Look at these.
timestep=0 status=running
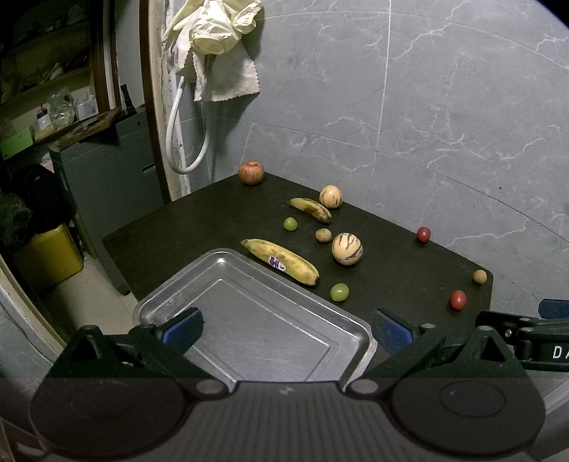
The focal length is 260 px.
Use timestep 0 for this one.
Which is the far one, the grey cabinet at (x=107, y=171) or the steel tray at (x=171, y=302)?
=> My answer is the grey cabinet.
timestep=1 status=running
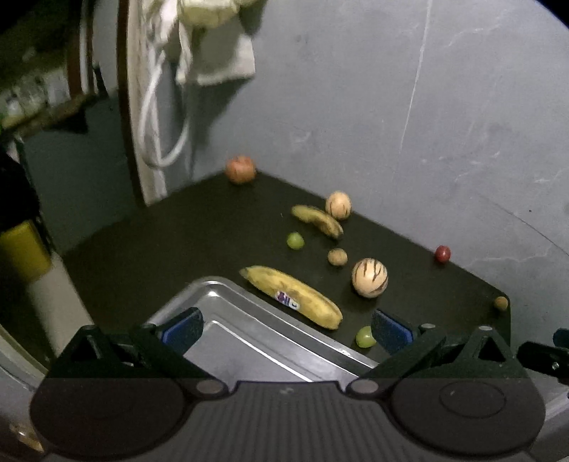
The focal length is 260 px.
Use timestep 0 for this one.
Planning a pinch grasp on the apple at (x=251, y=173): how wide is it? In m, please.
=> 0.067 m, roughly.
